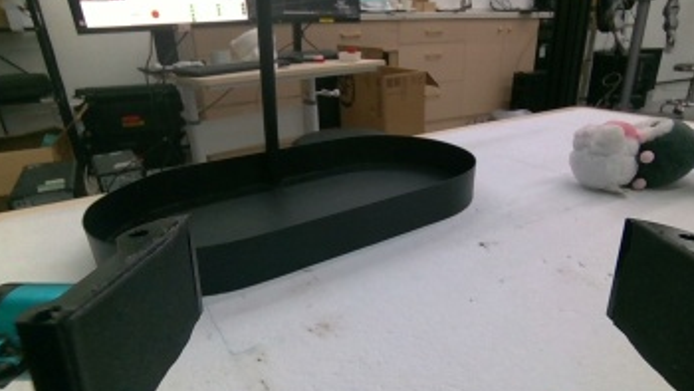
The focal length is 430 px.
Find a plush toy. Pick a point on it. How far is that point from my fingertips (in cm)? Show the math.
Where the fingertips would meet: at (397, 239), depth: about 11.4 cm
Plush toy: at (643, 155), depth: about 34.9 cm
Ahead = object depth - fingertip depth = 34.9 - 11.4 = 23.5 cm
Right of the fingertips: about 22.1 cm
Down from the fingertips: about -5.2 cm
Total distance = sqrt(ahead^2 + right^2 + down^2) = sqrt(23.5^2 + 22.1^2 + (-5.2)^2) = 32.7 cm
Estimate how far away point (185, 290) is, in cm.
8.8
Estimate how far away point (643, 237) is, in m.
0.085
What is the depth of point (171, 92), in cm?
249.3
